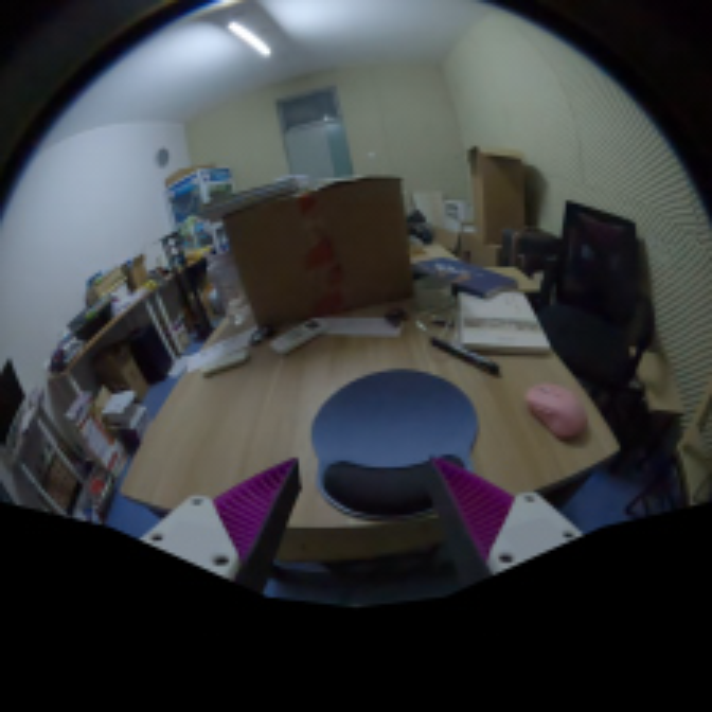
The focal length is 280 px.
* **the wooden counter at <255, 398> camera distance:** 18.6 inches.
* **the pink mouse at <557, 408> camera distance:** 11.4 inches.
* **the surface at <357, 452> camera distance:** 13.4 inches.
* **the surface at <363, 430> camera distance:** 14.5 inches.
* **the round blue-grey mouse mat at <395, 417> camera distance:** 14.9 inches.
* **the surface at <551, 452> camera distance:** 10.7 inches.
